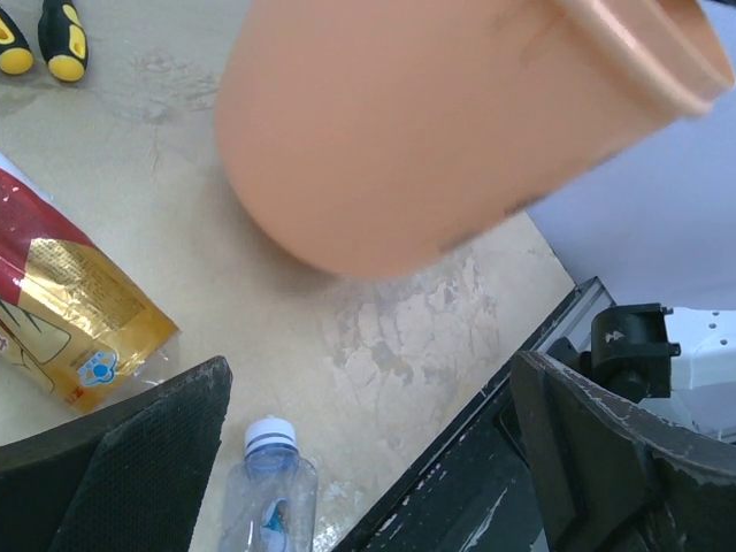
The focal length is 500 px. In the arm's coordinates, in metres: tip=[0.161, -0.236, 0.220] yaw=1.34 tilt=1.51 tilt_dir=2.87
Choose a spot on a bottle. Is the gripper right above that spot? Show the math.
Bottle: pixel (270, 485)
Spot straight below the gripper: (172, 501)
Offset right in the picture ≈ 0.043 m
Offset up in the picture ≈ 0.007 m
Picture right, in the arm's axes = (cos(yaw), sin(yaw)) = (cos(1.34), sin(1.34)) = (0.229, 0.973)
Picture up, in the arm's axes = (-sin(yaw), cos(yaw)) = (-0.973, 0.229)
Move = offset right × picture right + offset up × picture up = 0.043 × (0.229, 0.973) + 0.007 × (-0.973, 0.229) = (0.003, 0.043) m
Goal = tip + move = (0.161, -0.236) + (0.003, 0.043) = (0.164, -0.193) m
Length of the move = √(0.003² + 0.043²) = 0.043 m
Lined up (within 0.02 m)? 0.043 ≥ 0.02, so no
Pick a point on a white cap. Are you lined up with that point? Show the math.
White cap: pixel (270, 431)
Spot straight below the gripper: (172, 501)
Offset right in the picture ≈ 0.041 m
Offset up in the picture ≈ 0.043 m
Picture right, in the arm's axes = (cos(yaw), sin(yaw)) = (cos(1.34), sin(1.34)) = (0.229, 0.973)
Picture up, in the arm's axes = (-sin(yaw), cos(yaw)) = (-0.973, 0.229)
Move = offset right × picture right + offset up × picture up = 0.041 × (0.229, 0.973) + 0.043 × (-0.973, 0.229) = (-0.032, 0.050) m
Goal = tip + move = (0.161, -0.236) + (-0.032, 0.050) = (0.129, -0.186) m
Length of the move = √((-0.032)² + 0.050²) = 0.059 m
Lined up (within 0.02 m)? 0.059 ≥ 0.02, so no
